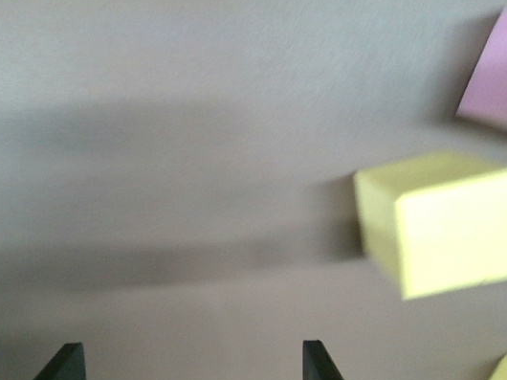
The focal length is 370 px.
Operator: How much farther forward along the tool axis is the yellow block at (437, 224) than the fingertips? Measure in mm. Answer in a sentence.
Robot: In the pointing direction, the distance still to close between the jaws and the yellow block at (437, 224) is 32 mm.
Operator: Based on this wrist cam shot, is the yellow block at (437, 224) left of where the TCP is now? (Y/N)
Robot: N.
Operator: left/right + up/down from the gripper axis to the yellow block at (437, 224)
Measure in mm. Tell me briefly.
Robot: Shift 124 mm right and 49 mm up.
